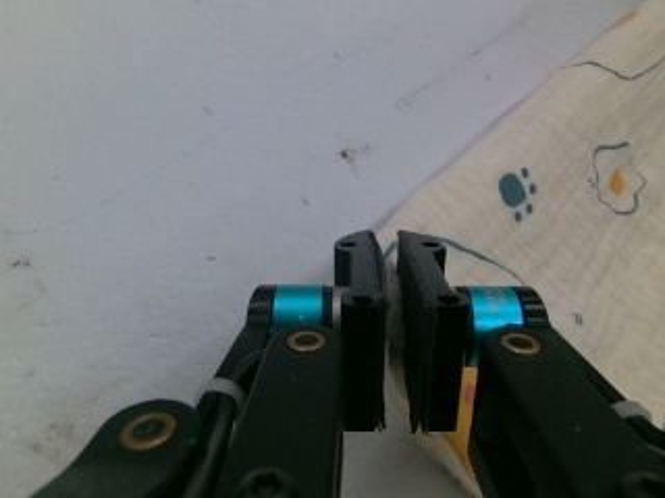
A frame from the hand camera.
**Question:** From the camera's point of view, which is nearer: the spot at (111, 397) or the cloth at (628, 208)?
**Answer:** The spot at (111, 397), it seems.

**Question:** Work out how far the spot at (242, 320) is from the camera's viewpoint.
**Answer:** 13.9cm, roughly.

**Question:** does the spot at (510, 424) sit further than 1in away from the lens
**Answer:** yes

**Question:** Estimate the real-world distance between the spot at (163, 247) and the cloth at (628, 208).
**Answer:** Straight line: 17.2cm.

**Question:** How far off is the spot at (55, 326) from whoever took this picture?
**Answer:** 13.2cm.

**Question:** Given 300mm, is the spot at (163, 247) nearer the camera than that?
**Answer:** yes

